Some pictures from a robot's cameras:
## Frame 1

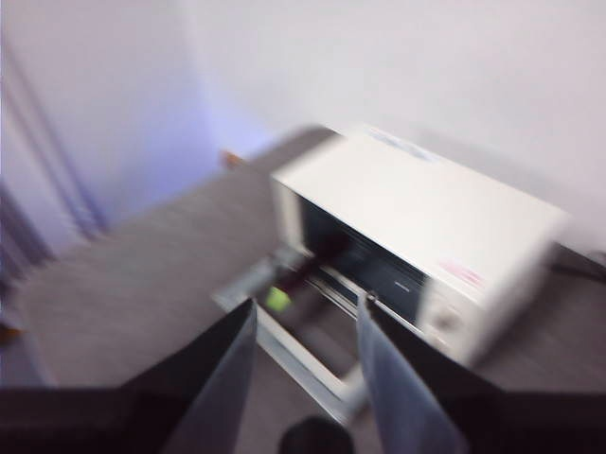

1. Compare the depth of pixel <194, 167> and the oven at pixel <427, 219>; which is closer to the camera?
The nearer one is the oven at pixel <427, 219>.
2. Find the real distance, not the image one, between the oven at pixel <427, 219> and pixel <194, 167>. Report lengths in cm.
123.1 cm or so.
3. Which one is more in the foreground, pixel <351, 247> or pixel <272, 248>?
pixel <351, 247>
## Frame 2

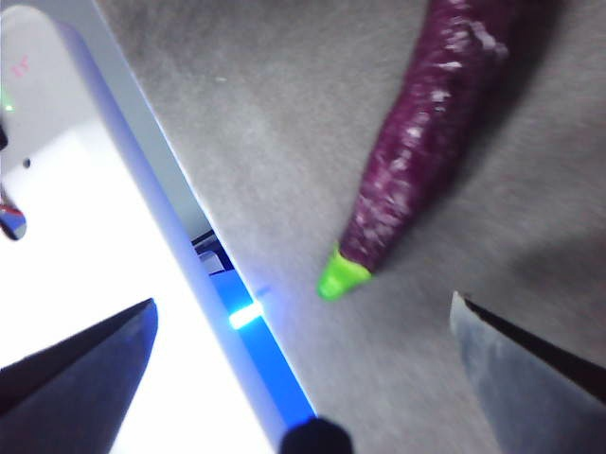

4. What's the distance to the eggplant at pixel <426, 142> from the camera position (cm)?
16.1 cm from the camera.
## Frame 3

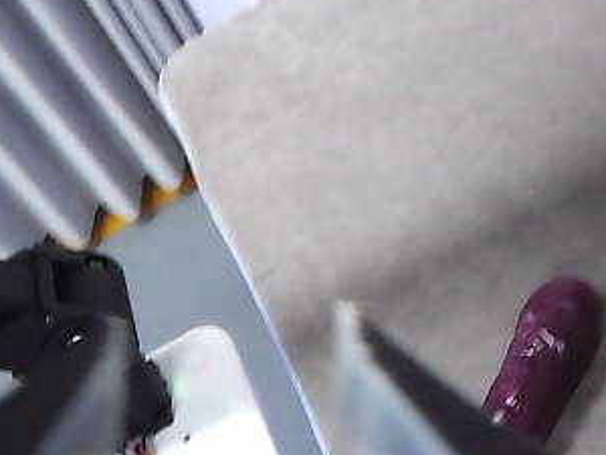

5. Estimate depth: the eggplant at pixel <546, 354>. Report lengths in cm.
Looks like 52.7 cm.
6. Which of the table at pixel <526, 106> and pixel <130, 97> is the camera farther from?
The more distant is pixel <130, 97>.
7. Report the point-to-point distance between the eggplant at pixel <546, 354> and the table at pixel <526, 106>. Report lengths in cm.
Straight line: 23.1 cm.
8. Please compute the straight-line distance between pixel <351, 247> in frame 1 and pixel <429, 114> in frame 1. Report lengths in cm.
About 34.7 cm apart.
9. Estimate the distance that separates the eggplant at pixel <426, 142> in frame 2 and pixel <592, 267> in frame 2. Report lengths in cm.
Looks like 8.9 cm.
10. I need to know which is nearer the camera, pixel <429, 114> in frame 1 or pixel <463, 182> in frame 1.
Pixel <463, 182> in frame 1, it seems.
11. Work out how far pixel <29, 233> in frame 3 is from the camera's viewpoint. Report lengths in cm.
I'd estimate 188.2 cm.
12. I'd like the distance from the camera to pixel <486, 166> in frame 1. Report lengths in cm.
Pixel <486, 166> in frame 1 sits about 79.3 cm away.
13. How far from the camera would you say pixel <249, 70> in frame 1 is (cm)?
Looks like 118.6 cm.
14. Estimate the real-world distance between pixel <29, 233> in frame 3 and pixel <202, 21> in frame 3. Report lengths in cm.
Around 60.8 cm, point to point.
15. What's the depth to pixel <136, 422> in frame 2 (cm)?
Pixel <136, 422> in frame 2 sits about 24.2 cm away.
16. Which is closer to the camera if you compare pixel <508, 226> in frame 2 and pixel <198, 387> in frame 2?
Pixel <508, 226> in frame 2, by the look of it.
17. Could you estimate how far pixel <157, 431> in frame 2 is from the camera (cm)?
It's roughly 23.8 cm from the lens.
